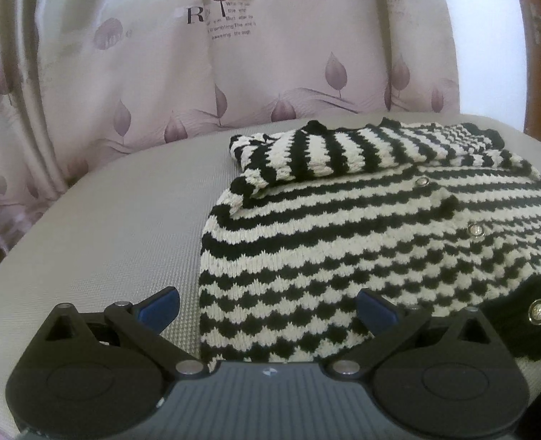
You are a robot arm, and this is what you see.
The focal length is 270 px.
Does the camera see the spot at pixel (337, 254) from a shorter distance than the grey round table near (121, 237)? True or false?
true
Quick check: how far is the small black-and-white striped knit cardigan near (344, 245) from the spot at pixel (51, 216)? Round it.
49 cm
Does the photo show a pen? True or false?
false
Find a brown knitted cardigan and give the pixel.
This photo doesn't show any brown knitted cardigan.
